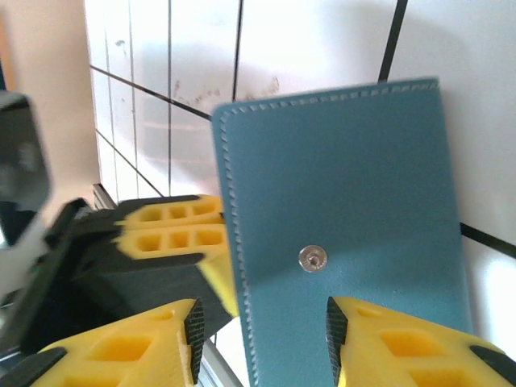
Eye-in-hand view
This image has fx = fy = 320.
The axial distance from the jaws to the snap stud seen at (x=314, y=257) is 0.015 metres.
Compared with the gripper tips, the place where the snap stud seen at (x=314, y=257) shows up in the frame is higher.
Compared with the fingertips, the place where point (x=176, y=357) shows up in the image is lower.
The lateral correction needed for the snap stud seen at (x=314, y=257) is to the right.
